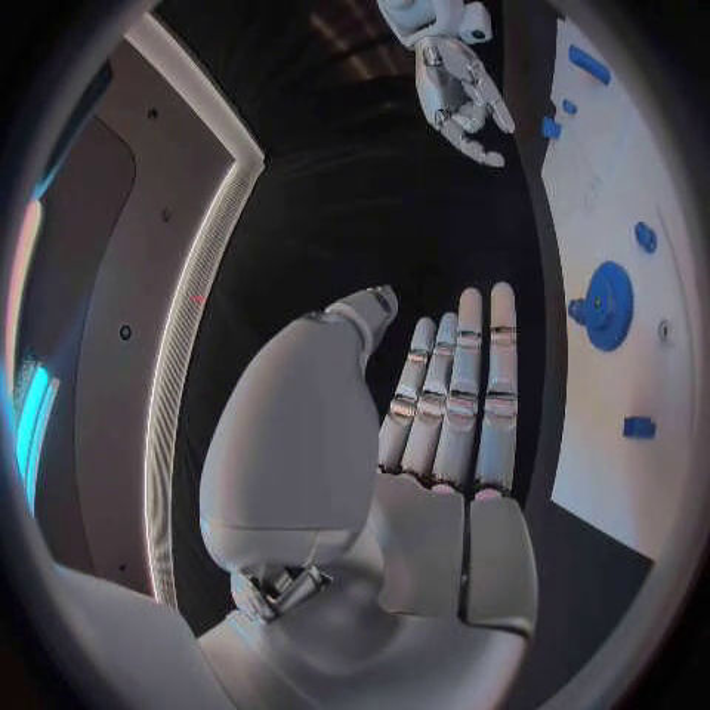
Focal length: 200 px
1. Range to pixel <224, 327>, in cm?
76.6
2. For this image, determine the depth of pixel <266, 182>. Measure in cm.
106.3
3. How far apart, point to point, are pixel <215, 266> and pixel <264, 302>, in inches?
22.3
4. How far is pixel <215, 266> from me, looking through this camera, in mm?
939
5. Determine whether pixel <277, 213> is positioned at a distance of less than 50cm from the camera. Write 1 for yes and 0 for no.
0
